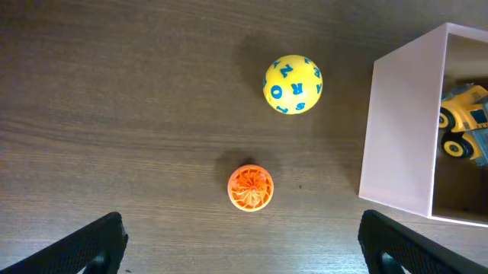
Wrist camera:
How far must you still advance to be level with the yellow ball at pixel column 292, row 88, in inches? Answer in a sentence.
The approach depth from the fingertips to the yellow ball at pixel column 292, row 88 is about 7.0 in.

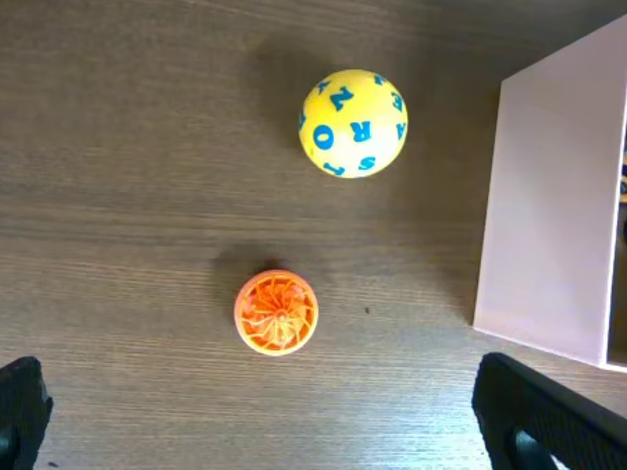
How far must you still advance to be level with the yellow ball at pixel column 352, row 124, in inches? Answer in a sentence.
The approach depth from the fingertips to the yellow ball at pixel column 352, row 124 is about 7.1 in.

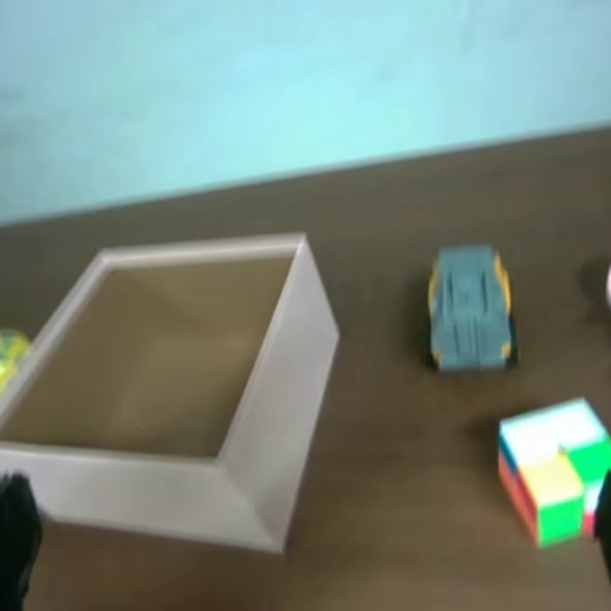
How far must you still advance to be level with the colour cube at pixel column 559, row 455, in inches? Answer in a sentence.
The approach depth from the fingertips to the colour cube at pixel column 559, row 455 is about 6.2 in.

